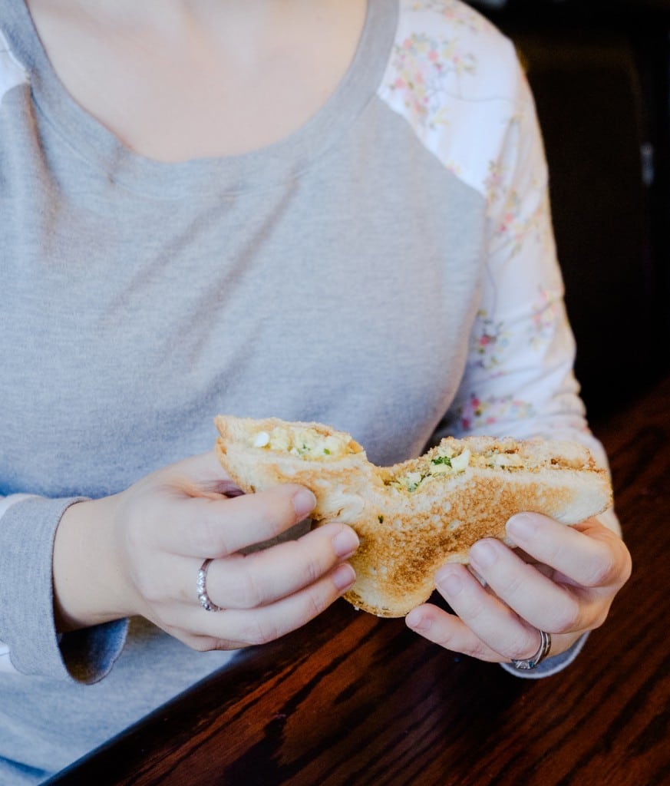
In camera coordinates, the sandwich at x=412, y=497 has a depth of 18 in.
